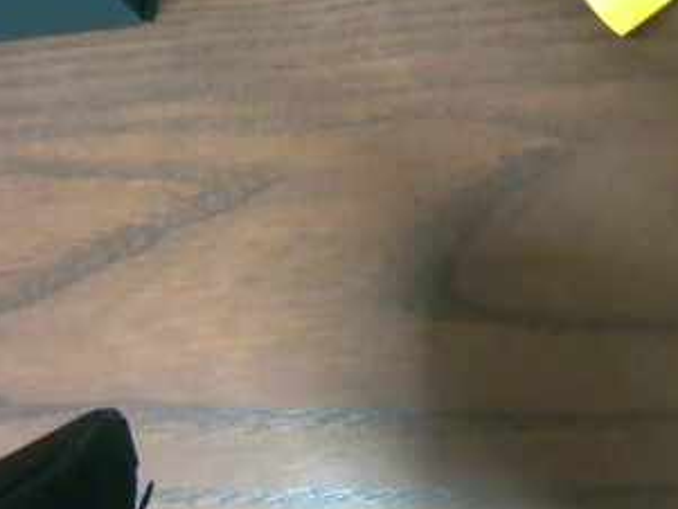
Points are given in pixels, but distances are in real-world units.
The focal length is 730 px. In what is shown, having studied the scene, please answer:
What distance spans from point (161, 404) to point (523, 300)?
9.6 centimetres

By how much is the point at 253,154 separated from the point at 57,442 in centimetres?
12.6

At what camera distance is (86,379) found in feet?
0.682

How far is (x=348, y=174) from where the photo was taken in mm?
202

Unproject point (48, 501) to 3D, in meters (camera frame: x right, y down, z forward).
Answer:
(-0.032, 0.027, 0.092)

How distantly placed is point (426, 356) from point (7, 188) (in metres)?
0.131

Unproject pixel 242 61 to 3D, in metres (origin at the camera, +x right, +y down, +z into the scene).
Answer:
(-0.027, -0.056, 0.219)

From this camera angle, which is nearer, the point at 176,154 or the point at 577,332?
the point at 577,332

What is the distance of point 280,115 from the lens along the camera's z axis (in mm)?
212

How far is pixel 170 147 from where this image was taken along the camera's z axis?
21.8 cm

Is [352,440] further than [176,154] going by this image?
No

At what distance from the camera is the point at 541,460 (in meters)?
0.172

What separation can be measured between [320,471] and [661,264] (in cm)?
9.8

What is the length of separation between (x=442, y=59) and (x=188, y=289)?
0.307 ft

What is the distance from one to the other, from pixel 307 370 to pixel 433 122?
7.4 cm

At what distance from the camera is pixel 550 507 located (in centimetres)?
16.9

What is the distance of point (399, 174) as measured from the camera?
198 mm

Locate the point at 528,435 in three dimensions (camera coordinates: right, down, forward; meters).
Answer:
(0.046, 0.044, 0.174)

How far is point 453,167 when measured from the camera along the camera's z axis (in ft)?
0.638

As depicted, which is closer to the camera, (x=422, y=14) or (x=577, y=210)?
(x=577, y=210)

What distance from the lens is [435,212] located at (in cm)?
19.3
